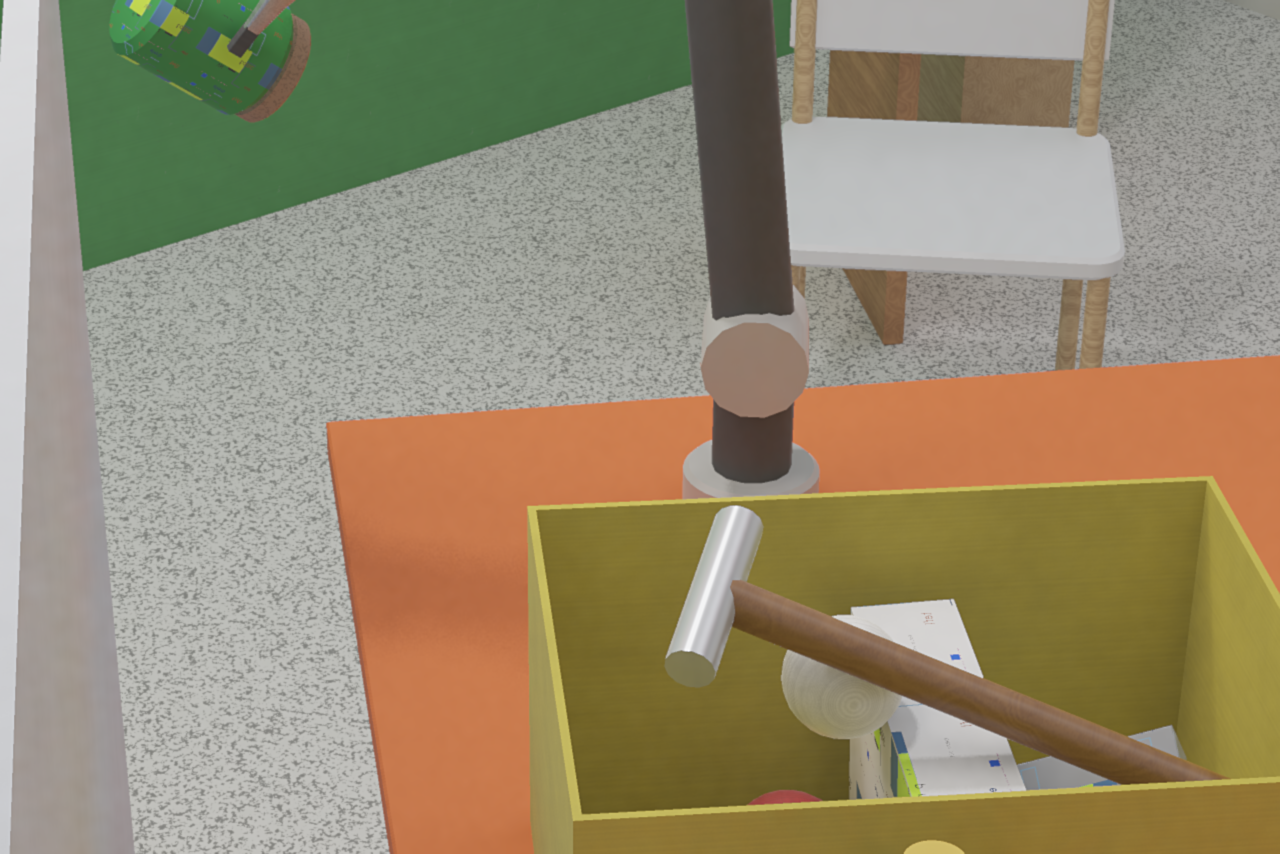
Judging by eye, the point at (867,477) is 212 centimeters from the camera.
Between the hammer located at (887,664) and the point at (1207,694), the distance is 28 centimeters.
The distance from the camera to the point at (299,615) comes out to 363 centimeters.
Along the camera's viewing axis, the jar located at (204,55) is 188 centimeters out.
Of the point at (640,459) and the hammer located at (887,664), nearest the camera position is the hammer located at (887,664).
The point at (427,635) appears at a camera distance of 192 centimeters.
